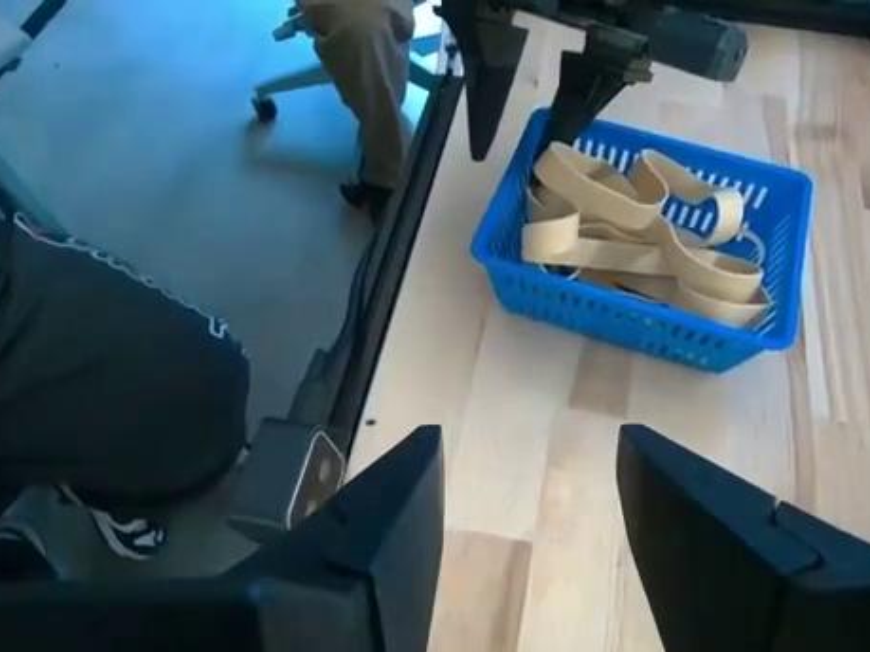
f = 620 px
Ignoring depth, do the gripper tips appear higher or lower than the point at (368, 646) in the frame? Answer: In the frame, the gripper tips appear higher than the point at (368, 646).
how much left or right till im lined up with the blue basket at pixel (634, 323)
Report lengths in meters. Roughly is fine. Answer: I need to move sideways to line up with the blue basket at pixel (634, 323), and the move is 0.06 m to the right.
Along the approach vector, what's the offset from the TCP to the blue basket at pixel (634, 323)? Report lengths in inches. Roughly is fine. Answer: For the fingertips to be even with the blue basket at pixel (634, 323), the arm must advance 7 in.
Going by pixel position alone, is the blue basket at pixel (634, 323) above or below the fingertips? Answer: In the picture, the blue basket at pixel (634, 323) is above the fingertips.
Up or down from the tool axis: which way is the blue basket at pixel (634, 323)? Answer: For pointing at the blue basket at pixel (634, 323), the required vertical shift in the gripper's own frame is down.
